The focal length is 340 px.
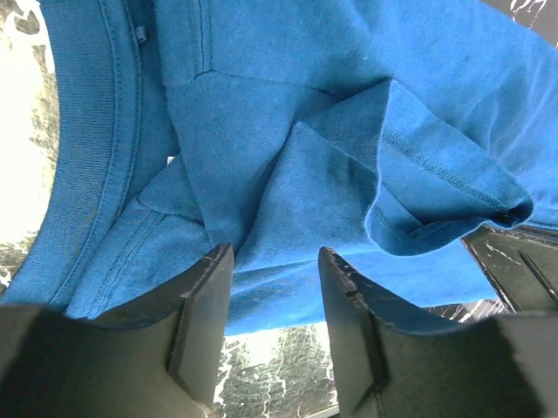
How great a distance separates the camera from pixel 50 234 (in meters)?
0.137

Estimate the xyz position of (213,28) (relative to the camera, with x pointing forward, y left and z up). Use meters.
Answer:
(0.114, 0.023, 0.062)

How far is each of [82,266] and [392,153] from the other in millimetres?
153

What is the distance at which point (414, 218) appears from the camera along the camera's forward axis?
20.7 cm

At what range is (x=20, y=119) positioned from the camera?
117mm

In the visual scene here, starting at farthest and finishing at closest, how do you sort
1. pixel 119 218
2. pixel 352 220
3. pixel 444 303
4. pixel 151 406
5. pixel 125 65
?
1. pixel 444 303
2. pixel 352 220
3. pixel 119 218
4. pixel 125 65
5. pixel 151 406

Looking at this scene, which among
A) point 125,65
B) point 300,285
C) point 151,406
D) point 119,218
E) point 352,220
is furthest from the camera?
point 300,285

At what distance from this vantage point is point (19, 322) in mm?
34

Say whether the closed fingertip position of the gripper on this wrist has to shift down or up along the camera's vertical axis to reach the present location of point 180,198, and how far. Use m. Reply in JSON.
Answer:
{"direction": "up", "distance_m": 0.025}

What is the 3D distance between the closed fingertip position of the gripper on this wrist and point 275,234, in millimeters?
14

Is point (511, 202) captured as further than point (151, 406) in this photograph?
Yes

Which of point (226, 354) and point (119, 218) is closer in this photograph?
point (119, 218)

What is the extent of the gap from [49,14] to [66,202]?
6.6cm

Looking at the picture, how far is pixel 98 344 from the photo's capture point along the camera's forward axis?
0.045 metres

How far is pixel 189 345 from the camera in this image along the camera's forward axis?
83mm

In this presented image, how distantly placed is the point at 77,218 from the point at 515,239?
227mm

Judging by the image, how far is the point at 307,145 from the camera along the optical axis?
0.502 ft

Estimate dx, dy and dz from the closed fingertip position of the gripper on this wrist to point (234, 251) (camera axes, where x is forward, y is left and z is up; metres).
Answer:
(0.018, 0.020, 0.000)

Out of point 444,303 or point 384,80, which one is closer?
point 384,80

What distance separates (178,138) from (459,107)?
0.146 meters

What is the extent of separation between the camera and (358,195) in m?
0.162

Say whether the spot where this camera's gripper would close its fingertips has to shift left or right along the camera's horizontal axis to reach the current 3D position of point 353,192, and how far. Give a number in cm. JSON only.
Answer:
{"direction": "right", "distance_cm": 3.7}

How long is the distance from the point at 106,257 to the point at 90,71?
0.074m

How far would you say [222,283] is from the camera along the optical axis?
0.420ft

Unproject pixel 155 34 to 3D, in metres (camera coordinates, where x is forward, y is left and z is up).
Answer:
(0.119, 0.044, 0.063)

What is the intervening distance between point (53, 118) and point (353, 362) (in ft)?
0.424

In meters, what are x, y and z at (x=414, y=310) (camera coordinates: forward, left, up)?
(0.083, -0.033, -0.024)
